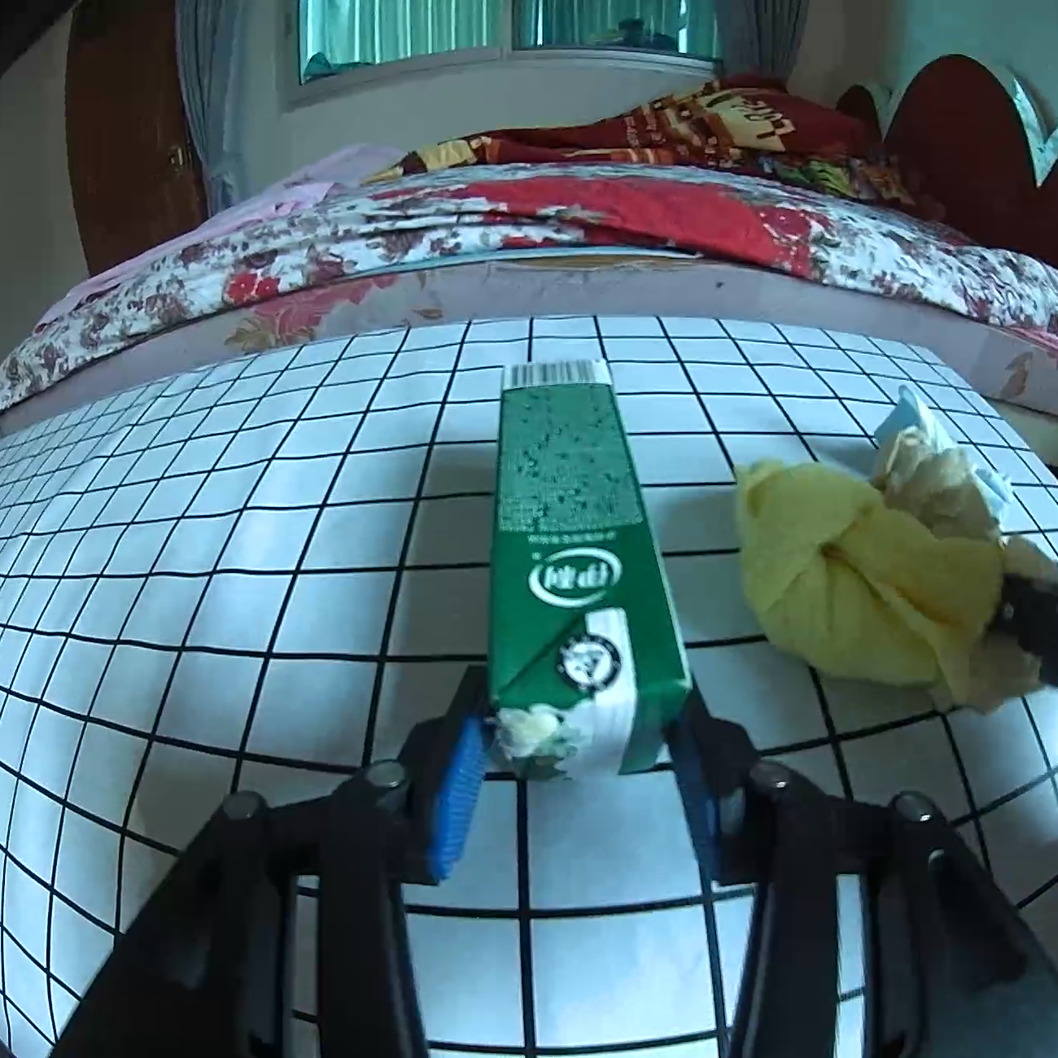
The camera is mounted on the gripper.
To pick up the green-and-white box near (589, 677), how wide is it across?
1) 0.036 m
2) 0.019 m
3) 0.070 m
1

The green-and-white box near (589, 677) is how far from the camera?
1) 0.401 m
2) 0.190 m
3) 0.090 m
3

